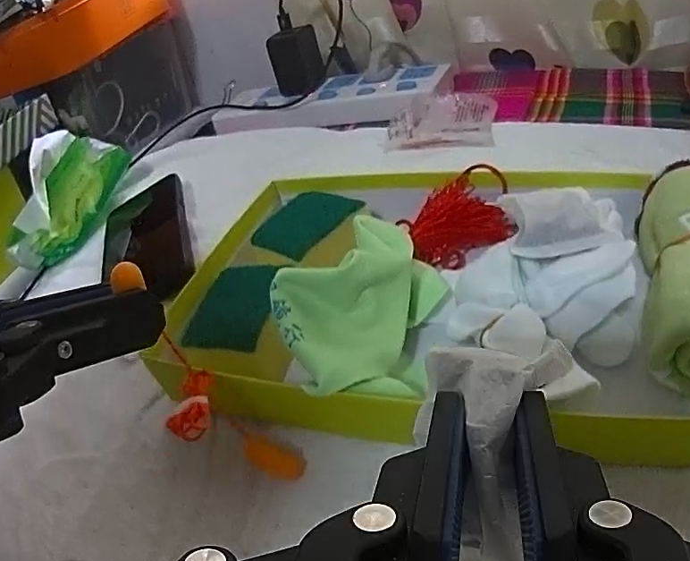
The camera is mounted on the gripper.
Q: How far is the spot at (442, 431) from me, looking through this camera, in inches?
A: Approximately 4.0 inches.
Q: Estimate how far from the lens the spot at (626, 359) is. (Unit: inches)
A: 7.8 inches, roughly.
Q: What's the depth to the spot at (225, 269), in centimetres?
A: Roughly 29.1 centimetres from the viewpoint.
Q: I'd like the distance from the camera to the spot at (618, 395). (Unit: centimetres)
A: I'd say 19.0 centimetres.
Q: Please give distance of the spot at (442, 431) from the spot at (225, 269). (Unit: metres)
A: Best guess: 0.209 metres.
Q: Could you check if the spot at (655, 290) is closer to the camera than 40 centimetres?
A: Yes
